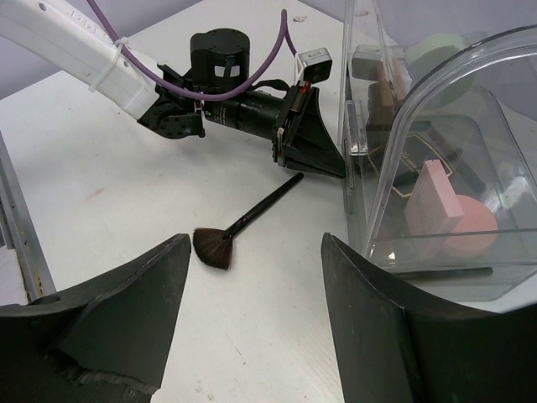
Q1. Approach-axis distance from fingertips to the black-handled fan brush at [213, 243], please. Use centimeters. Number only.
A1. 15.6

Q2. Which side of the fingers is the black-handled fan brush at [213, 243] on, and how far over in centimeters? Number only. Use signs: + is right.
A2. -6.8

